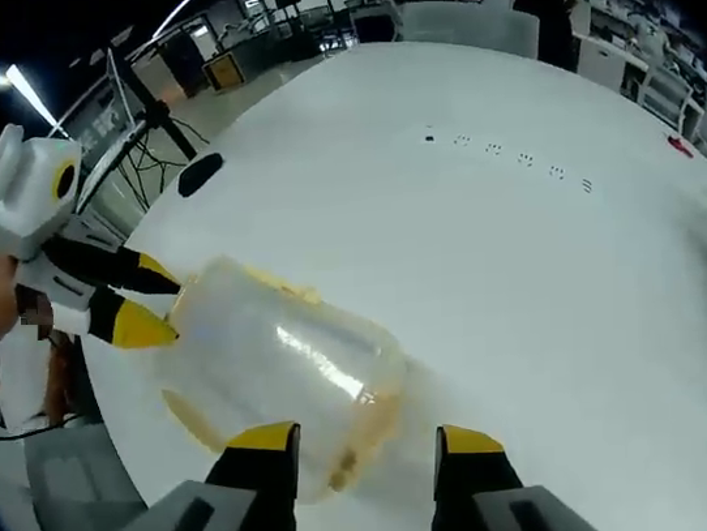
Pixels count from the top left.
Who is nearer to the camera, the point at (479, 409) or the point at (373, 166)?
The point at (479, 409)
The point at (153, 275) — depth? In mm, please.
186 millimetres
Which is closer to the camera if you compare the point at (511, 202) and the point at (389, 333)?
The point at (389, 333)
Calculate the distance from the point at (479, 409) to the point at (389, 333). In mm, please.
91 millimetres
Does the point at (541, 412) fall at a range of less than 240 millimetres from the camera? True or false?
True
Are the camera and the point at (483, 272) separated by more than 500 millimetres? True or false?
False
